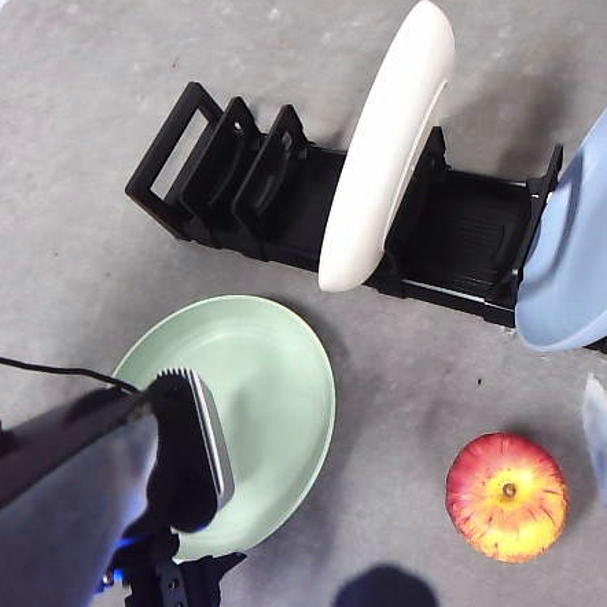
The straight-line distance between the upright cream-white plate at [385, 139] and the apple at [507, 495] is 21 centimetres.
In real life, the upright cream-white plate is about 17 centimetres long.
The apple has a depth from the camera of 35 centimetres.
